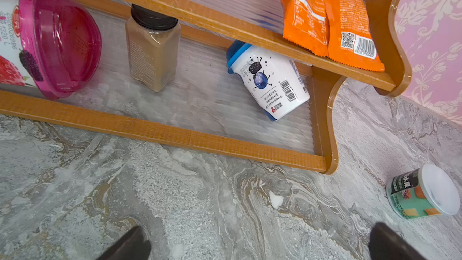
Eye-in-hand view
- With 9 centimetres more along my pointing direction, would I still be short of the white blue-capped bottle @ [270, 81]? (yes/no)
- yes
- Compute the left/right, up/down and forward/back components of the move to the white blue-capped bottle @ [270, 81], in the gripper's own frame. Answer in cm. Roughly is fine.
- 1 centimetre right; 2 centimetres down; 22 centimetres forward
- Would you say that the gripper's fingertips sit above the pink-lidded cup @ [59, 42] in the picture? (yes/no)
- no
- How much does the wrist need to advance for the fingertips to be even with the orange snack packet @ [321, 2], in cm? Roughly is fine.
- 19 centimetres
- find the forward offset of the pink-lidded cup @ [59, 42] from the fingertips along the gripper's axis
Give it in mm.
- 142 millimetres
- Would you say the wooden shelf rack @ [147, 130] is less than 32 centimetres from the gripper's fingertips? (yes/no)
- yes
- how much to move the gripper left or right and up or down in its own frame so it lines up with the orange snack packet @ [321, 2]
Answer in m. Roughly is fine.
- 0.06 metres right; 0.07 metres up
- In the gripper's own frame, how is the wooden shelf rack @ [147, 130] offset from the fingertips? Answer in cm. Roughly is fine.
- 13 centimetres left; 5 centimetres down; 16 centimetres forward
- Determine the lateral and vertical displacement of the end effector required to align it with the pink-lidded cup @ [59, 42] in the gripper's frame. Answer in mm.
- 177 millimetres left; 43 millimetres up
